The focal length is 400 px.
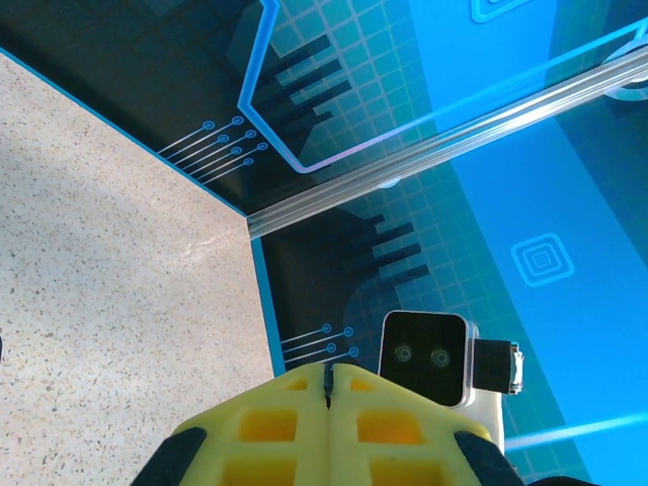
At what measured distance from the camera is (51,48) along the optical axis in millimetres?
429

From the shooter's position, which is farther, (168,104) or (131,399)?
(168,104)

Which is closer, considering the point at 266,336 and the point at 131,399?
the point at 131,399

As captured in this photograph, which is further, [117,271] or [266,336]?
[266,336]

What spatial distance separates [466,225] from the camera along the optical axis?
2.292 ft

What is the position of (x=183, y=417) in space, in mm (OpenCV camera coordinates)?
(-159, 199, 444)

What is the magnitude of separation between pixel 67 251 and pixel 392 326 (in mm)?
339

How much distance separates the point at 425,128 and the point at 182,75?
42.5 centimetres

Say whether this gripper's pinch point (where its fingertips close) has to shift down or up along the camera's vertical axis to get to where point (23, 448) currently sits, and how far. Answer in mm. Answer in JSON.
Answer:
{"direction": "down", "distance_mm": 117}

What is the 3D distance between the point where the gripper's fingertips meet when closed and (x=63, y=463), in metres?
0.33

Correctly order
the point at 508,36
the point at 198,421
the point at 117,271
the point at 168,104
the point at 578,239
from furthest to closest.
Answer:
the point at 578,239
the point at 508,36
the point at 168,104
the point at 117,271
the point at 198,421

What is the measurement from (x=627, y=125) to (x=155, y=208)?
75.4cm

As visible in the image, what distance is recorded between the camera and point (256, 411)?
70 millimetres

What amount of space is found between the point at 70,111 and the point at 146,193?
128mm

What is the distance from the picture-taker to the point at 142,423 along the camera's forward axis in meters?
0.39

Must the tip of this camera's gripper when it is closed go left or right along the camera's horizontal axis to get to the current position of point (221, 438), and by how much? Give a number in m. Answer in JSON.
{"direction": "left", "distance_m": 0.017}

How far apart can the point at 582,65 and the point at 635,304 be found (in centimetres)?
40.6

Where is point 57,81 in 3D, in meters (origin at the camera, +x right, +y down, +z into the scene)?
(-0.317, -0.191, 0.463)

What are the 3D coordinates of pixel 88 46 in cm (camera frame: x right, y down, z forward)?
(-26.5, -22.1, 43.9)

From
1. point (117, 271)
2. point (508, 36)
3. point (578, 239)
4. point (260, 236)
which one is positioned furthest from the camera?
point (260, 236)

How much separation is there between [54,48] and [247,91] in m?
0.23

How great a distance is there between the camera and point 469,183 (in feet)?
2.36

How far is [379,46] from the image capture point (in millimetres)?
536

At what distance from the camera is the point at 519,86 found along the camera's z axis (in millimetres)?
678

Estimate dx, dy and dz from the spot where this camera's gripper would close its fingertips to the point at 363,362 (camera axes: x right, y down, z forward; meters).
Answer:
(0.069, 0.177, 0.599)

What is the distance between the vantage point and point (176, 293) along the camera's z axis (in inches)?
20.14

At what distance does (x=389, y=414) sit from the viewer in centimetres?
6.9
